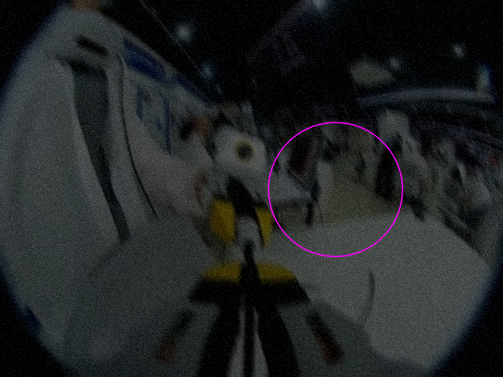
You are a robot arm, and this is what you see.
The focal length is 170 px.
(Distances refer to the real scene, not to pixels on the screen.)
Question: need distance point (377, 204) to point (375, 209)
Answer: 0.3m

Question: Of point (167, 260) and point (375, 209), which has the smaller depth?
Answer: point (167, 260)

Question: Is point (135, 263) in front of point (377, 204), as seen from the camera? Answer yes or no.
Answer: yes

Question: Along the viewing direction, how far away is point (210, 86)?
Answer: 3.6m

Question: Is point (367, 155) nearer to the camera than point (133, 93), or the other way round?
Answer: point (133, 93)

